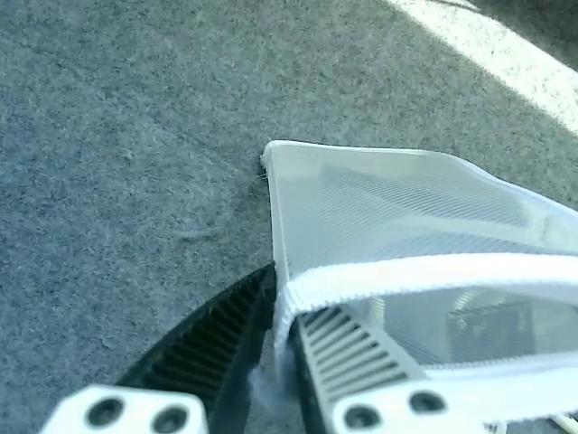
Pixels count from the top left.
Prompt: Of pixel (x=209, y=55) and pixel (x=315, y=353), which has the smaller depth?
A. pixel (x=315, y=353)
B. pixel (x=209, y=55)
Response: A

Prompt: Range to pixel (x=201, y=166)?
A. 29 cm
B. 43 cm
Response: A

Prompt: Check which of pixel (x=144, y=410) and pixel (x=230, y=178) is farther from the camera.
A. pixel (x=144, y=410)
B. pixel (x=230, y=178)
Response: B

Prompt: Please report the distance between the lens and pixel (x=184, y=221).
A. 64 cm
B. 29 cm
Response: B

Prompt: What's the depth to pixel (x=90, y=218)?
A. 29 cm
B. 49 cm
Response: A

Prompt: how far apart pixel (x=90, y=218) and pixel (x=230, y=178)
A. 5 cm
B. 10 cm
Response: B

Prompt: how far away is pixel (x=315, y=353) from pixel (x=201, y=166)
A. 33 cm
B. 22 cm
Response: B

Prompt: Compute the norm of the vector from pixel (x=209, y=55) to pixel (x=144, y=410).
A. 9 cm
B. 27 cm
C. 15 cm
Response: B

